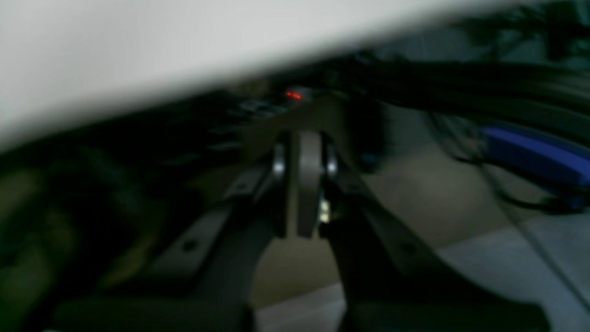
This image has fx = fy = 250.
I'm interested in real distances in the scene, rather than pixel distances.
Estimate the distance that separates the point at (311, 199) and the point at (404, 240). roughly 4.0 centimeters
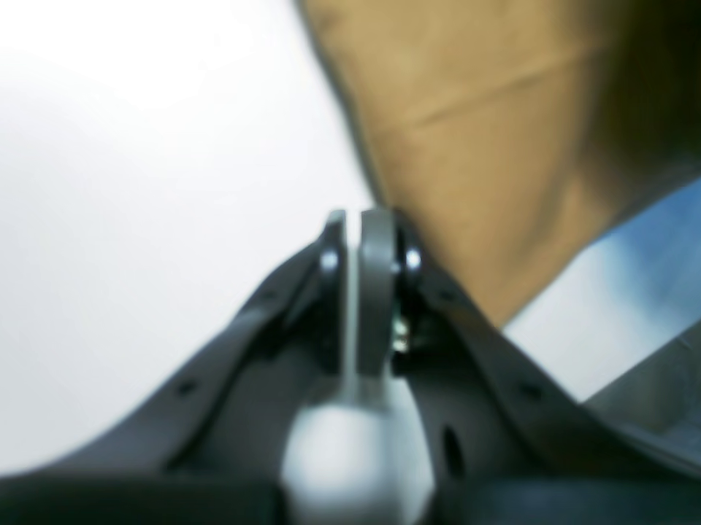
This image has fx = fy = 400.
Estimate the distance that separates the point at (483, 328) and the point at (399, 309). roughly 2.7 centimeters
